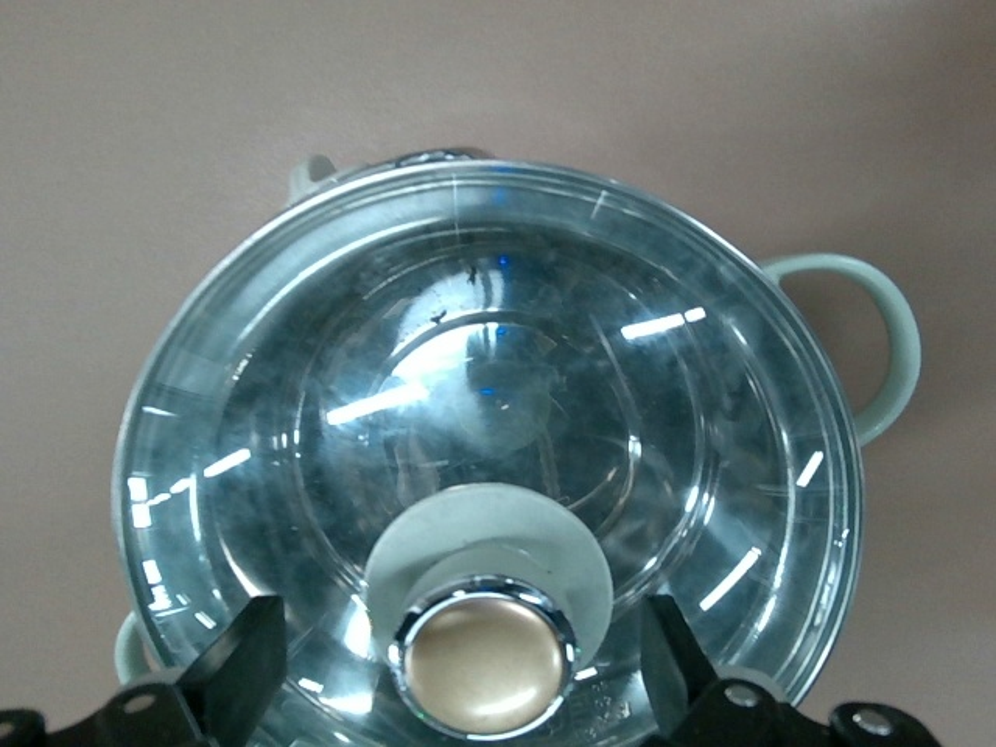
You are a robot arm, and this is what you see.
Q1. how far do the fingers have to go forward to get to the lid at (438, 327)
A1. approx. 2.8 cm

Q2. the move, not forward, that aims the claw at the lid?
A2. 1.0 cm left, then 7.6 cm up

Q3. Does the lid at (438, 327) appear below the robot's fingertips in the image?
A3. no

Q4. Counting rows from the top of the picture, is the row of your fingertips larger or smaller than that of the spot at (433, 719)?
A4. smaller

